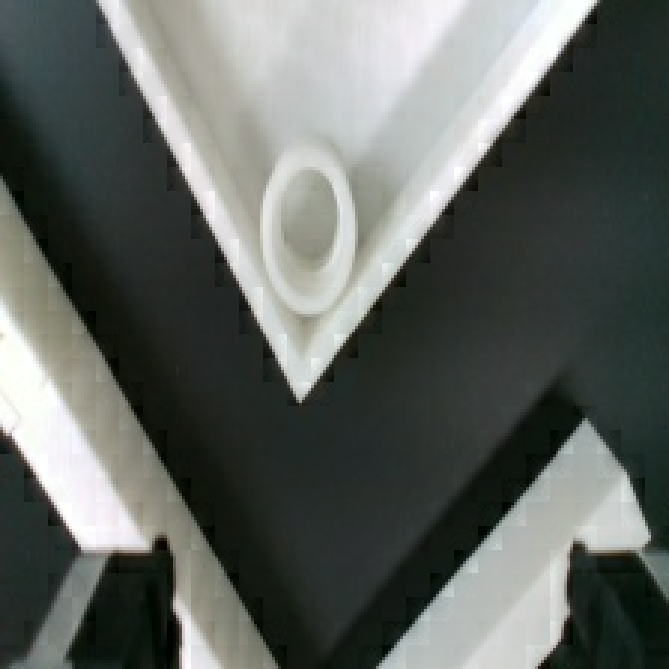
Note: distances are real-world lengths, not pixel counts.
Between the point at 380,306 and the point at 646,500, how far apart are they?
132 mm

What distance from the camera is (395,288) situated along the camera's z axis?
191 millimetres

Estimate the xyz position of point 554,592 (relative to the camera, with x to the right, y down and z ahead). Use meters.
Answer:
(0.085, 0.059, 0.187)

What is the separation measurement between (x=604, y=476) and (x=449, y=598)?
69 mm

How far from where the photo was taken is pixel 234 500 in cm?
20.4

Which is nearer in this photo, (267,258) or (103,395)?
(267,258)

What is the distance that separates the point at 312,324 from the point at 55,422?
3.80 inches

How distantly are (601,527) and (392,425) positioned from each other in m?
0.08

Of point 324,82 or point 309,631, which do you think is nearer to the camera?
point 324,82

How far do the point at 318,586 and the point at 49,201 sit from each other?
14.1cm

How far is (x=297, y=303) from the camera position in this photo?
15.7 centimetres

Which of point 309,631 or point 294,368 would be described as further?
point 309,631

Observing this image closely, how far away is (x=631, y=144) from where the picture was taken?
187mm

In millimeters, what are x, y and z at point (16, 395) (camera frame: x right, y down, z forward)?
(-116, 13, 170)

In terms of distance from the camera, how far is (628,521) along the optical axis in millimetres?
183

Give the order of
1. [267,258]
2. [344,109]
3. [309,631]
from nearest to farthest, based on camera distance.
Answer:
[267,258]
[344,109]
[309,631]

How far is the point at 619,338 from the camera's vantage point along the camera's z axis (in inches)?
7.84

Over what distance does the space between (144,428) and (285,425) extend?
0.06 metres

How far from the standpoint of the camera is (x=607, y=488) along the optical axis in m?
0.18

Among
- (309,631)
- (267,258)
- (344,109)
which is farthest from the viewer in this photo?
(309,631)

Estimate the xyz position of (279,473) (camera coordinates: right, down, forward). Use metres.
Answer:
(-0.026, 0.035, 0.202)

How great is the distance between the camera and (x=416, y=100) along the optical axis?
17.8 cm

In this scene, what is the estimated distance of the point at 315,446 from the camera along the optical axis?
7.91 inches
